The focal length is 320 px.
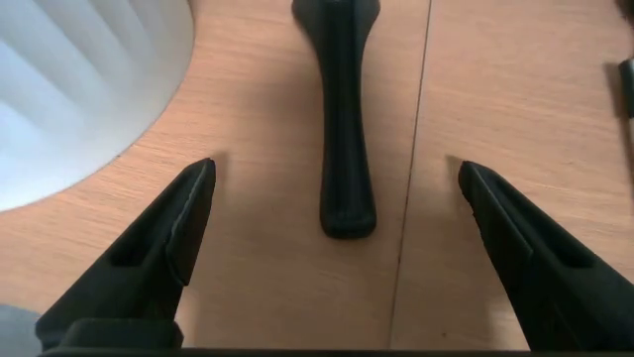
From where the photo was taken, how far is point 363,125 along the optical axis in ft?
0.494

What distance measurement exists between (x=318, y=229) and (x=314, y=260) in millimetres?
12

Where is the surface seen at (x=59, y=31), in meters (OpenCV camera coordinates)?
(-0.087, -0.051, 0.110)

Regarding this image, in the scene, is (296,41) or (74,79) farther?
(296,41)

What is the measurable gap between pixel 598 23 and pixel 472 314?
0.551 ft

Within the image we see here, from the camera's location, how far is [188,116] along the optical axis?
0.155m

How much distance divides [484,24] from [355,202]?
0.416 ft

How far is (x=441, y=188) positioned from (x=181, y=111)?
0.125 metres

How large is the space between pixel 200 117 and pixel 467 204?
12.6cm

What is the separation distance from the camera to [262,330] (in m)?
0.119

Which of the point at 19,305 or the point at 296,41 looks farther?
the point at 296,41

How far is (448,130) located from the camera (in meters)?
0.149

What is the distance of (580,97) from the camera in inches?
5.99

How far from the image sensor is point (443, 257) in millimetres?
127

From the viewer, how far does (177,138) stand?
15.1 centimetres

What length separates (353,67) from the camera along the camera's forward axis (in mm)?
148

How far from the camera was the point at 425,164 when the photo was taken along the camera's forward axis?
0.143 meters

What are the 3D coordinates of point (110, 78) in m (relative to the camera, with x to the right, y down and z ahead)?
(-0.083, -0.041, 0.131)

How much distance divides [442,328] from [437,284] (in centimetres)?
1.6

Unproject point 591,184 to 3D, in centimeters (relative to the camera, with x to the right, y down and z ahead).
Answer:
(11.7, 0.2, 13.5)
